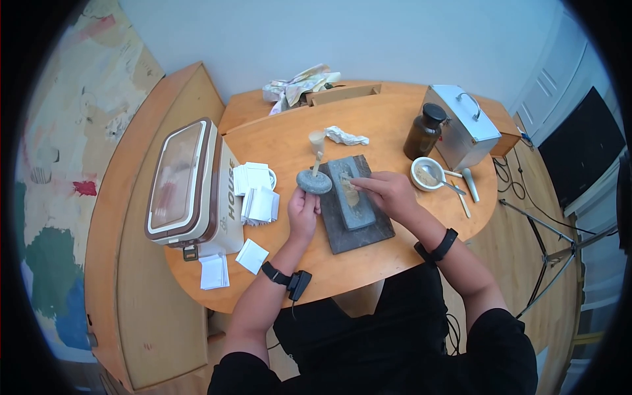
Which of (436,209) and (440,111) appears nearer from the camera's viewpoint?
(440,111)

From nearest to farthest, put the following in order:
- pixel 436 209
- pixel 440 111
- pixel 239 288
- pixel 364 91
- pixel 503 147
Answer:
pixel 440 111 → pixel 239 288 → pixel 436 209 → pixel 364 91 → pixel 503 147

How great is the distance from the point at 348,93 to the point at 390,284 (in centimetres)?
74.5

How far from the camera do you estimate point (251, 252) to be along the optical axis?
45.8cm

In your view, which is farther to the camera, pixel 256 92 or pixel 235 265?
pixel 256 92

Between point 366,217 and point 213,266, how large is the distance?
1.266ft

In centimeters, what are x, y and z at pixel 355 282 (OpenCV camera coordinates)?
(7.1, 18.0, 42.5)

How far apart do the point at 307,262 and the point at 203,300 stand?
303 millimetres

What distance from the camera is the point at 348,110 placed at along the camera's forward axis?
640 millimetres

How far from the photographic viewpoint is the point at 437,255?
13.54 inches

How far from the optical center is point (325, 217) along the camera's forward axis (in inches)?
17.88

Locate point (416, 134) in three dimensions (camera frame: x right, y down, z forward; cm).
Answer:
(24.0, -17.6, 46.4)

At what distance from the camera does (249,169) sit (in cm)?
48.2

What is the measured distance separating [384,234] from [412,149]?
0.841 ft

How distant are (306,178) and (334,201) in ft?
0.337

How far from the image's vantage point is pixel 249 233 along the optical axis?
1.578 ft

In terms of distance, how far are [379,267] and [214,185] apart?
0.400 m

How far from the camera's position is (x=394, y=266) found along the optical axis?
43.3cm

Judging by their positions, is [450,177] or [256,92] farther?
[256,92]

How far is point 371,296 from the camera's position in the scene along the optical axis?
0.937 metres

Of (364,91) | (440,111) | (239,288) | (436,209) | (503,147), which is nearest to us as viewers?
(440,111)

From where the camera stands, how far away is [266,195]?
465mm

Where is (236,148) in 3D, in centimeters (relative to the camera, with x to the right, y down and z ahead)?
(-29.6, -17.9, 61.5)
